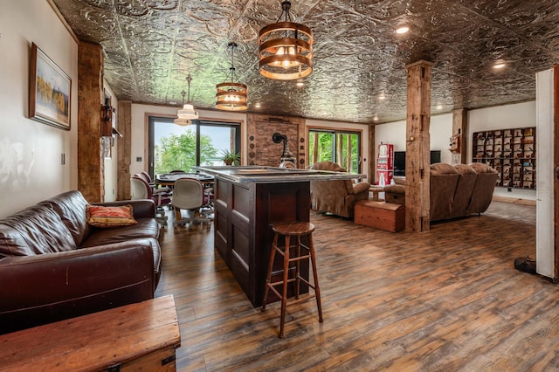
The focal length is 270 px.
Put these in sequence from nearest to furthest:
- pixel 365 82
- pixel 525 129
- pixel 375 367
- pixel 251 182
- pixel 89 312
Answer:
pixel 89 312 < pixel 375 367 < pixel 251 182 < pixel 365 82 < pixel 525 129

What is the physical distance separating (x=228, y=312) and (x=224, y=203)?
1.28 metres

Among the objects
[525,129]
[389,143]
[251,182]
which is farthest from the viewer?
[389,143]

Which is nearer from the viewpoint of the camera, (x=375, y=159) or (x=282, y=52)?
(x=282, y=52)

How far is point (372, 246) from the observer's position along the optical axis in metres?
3.72

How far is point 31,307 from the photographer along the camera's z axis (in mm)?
1188

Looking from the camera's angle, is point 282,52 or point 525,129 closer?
point 282,52

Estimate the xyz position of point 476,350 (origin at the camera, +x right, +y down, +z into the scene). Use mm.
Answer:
(1220, 1020, 1684)

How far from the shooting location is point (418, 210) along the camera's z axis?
442cm

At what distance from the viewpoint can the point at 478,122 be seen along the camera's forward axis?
839cm

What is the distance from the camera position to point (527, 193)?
7402mm

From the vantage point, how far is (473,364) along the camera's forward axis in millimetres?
1562

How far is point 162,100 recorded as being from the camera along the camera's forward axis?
7.67 m

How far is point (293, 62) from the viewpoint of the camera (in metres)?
2.54

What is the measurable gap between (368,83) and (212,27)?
374 centimetres

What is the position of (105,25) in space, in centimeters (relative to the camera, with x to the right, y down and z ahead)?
(-216, -199, 337)

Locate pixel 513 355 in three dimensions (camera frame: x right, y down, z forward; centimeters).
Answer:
(141, 102, 164)

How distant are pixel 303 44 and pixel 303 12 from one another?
982 millimetres

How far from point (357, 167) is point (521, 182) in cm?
548

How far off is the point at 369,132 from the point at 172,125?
7943 millimetres

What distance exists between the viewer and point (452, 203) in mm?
5129

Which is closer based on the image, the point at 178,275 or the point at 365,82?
the point at 178,275

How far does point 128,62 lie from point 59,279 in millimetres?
4562
